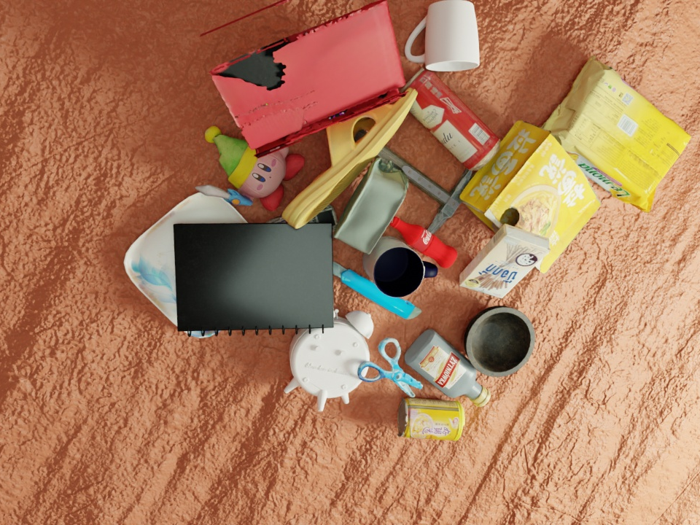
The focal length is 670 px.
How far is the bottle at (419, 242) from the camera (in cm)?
106.1
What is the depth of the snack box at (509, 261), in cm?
107.4
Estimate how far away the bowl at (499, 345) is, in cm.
113.2
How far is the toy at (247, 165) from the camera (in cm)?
98.4
